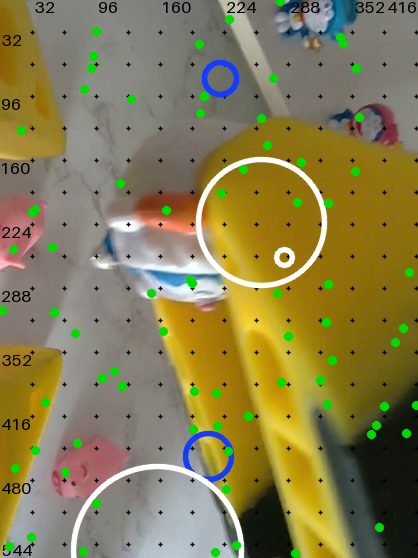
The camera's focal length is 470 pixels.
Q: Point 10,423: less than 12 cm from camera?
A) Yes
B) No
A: A)
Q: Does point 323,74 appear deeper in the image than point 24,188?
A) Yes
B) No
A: A)
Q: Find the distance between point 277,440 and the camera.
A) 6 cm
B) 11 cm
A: A)
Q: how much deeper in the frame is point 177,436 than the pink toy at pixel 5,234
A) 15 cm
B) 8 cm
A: A)
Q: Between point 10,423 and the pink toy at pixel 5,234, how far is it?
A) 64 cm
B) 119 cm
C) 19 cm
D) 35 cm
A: C)
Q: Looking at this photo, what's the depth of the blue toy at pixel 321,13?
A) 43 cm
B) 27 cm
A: B)
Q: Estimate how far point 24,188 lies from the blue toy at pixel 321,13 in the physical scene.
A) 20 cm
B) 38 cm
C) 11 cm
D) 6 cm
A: A)
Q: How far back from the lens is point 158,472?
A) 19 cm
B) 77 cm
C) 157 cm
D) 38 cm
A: D)
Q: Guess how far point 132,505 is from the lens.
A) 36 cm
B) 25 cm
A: A)
